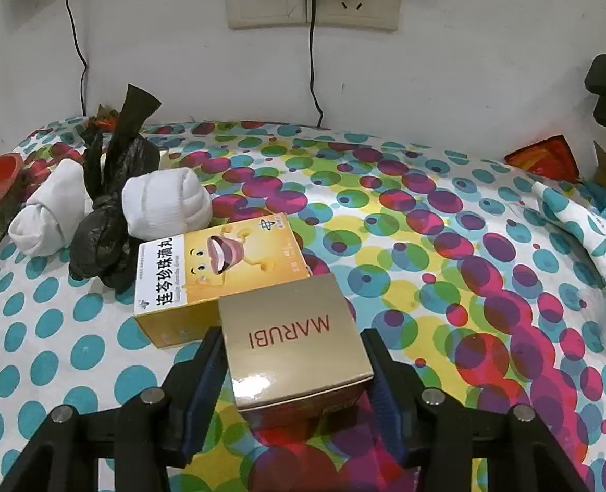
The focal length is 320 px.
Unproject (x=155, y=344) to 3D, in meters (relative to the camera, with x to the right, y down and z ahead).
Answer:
(-0.076, 0.051, 0.147)

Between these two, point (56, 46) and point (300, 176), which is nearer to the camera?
point (300, 176)

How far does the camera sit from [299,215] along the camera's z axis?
224 millimetres

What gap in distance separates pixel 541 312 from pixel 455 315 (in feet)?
0.209

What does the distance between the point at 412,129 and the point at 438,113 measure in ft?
0.108

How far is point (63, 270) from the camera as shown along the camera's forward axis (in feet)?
0.620

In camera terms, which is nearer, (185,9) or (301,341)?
(301,341)

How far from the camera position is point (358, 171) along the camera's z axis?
0.265 m

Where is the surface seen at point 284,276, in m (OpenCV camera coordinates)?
(-0.009, 0.014, 0.145)

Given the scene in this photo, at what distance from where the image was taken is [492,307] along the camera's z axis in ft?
0.525

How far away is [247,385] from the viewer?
0.294 ft

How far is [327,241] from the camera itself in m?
0.204

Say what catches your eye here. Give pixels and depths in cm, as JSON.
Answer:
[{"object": "gold box", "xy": [292, 347], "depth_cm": 9.8}]

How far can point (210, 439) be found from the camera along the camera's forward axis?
0.116 metres

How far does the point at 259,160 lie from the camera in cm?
28.3

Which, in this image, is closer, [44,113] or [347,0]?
[347,0]

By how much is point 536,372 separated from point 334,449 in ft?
0.373

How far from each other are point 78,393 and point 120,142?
6.08 inches
